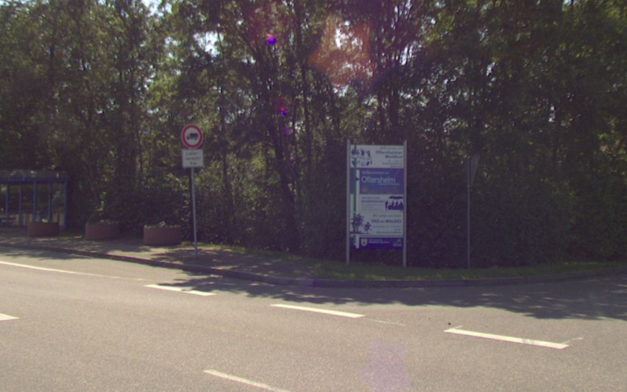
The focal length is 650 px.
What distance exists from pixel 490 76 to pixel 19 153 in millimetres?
22331

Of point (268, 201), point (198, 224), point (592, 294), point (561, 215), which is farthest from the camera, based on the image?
point (198, 224)

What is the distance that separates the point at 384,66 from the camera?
1672 cm

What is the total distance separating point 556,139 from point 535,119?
93cm

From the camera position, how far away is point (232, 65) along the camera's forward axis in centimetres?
1963

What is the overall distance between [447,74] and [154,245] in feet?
33.8

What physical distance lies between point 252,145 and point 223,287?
7326mm

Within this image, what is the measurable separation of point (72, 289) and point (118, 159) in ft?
54.2

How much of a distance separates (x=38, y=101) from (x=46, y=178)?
4218 millimetres

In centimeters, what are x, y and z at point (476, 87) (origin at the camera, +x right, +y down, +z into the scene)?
(398, -256, 1589)

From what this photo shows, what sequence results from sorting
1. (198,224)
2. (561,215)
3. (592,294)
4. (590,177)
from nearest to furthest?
(592,294)
(561,215)
(590,177)
(198,224)

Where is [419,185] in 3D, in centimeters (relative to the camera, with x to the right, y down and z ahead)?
(246, -24, 1524)

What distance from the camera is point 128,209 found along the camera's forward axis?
2329cm

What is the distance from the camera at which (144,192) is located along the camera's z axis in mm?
23521

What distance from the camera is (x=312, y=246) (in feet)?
56.3

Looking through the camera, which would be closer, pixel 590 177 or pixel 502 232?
pixel 502 232

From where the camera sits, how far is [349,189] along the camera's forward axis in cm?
1495

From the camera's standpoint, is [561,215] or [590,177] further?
[590,177]

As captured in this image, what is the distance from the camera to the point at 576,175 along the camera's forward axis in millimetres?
18560

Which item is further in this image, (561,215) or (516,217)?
(561,215)

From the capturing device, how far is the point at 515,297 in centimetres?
1101

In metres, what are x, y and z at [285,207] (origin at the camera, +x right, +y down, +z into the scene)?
(-0.86, 0.33, 19.63)

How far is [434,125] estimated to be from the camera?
15111mm
